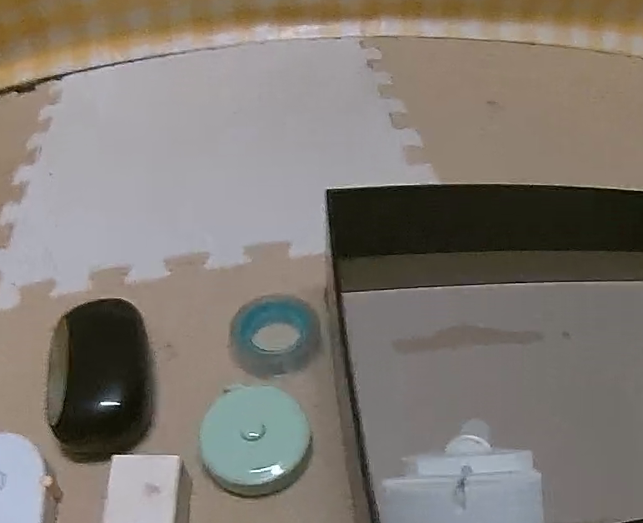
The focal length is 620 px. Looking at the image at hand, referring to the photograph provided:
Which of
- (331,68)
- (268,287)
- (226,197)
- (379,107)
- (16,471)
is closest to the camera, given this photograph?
(16,471)

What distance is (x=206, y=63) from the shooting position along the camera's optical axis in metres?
0.540

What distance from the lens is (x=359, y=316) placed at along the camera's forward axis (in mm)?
315

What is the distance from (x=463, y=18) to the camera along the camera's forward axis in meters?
0.577

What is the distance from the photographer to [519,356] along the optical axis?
296mm

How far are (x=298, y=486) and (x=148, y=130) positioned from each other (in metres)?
0.314

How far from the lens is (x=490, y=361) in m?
0.294

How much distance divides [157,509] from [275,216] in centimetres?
20.0

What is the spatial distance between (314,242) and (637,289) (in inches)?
7.54

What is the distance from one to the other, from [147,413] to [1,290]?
0.498 ft

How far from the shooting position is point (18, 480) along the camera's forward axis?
0.240 m

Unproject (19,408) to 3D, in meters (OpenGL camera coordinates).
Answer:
(-0.157, -0.064, -0.285)

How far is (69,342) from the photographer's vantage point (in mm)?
276

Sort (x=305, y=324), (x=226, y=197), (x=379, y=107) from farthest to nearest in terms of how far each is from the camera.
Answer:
(x=379, y=107)
(x=226, y=197)
(x=305, y=324)

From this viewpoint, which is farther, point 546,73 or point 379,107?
point 546,73

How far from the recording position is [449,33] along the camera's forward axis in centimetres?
58.0

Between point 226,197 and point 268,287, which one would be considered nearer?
point 268,287

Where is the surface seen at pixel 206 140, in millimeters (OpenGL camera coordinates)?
(-84, 90, -445)

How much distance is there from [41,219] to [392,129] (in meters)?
0.253

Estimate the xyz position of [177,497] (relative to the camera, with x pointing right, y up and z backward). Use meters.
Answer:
(-0.060, -0.090, -0.230)

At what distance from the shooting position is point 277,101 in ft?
1.587

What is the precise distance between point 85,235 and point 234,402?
175 mm

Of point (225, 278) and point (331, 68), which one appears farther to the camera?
point (331, 68)
